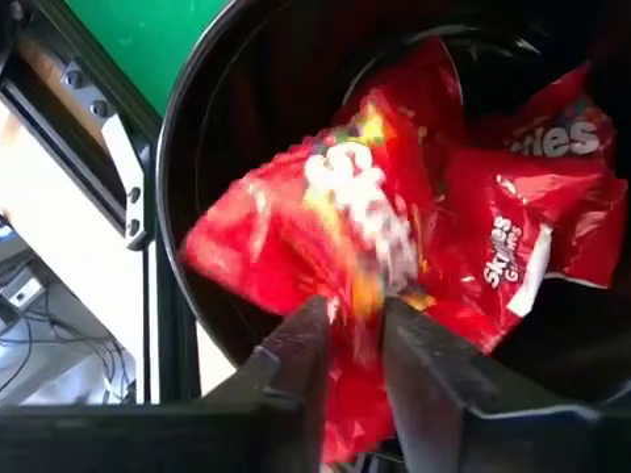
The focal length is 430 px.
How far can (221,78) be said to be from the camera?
0.115 m

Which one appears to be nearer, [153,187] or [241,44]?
[241,44]

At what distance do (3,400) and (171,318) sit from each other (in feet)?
7.213

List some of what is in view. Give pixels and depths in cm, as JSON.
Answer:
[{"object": "red candy packet", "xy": [285, 225], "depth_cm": 10.6}, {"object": "black basket", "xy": [629, 327], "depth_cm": 11.3}]

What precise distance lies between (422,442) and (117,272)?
0.994 feet

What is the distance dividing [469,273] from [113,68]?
0.754 ft

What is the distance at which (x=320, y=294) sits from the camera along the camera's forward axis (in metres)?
0.109

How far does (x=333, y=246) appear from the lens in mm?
102

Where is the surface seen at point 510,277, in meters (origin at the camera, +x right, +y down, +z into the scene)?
(0.059, 0.013, 0.128)

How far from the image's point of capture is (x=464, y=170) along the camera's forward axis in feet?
0.431

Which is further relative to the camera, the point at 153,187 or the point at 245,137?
the point at 153,187

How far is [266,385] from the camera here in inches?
2.45

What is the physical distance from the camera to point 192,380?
0.628ft

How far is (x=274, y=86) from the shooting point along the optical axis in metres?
0.137

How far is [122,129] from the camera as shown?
23.4cm

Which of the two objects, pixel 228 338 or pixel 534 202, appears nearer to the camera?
pixel 534 202

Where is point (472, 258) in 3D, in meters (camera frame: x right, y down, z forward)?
(0.048, 0.007, 0.131)

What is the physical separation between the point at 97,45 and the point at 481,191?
0.768 feet
